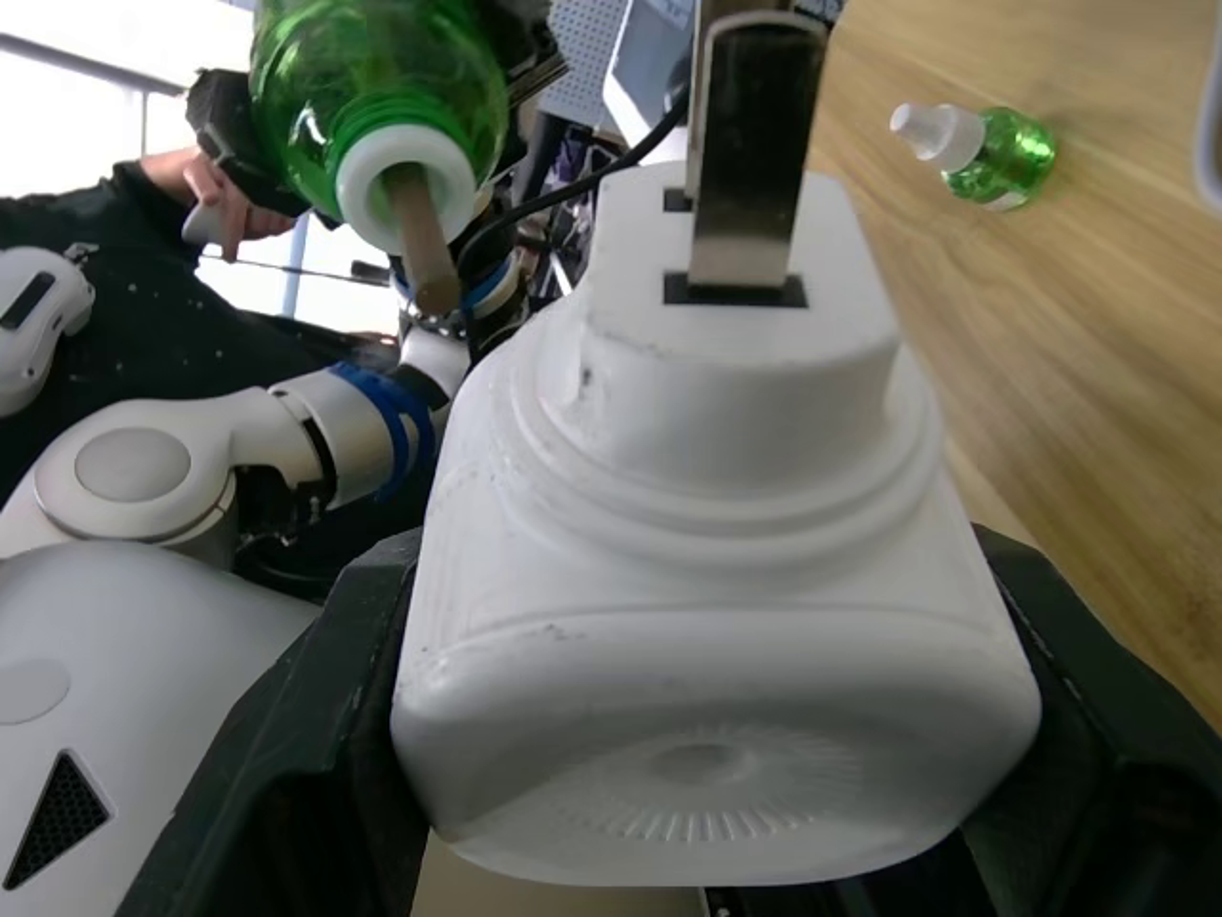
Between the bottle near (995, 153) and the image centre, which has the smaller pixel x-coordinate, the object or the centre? The centre
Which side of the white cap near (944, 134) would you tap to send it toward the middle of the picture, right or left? Right
